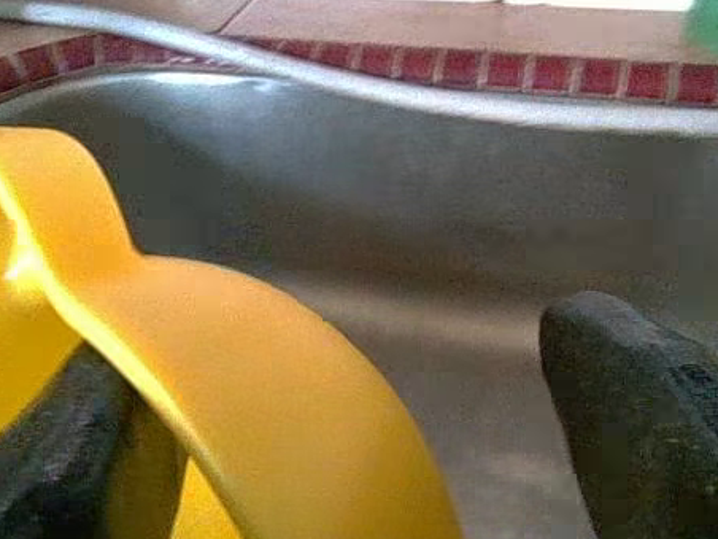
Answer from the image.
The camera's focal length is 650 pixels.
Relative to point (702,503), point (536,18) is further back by 10.2 inches.
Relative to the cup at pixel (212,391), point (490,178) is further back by 8.8 inches.
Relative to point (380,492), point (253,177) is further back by 9.6 inches.
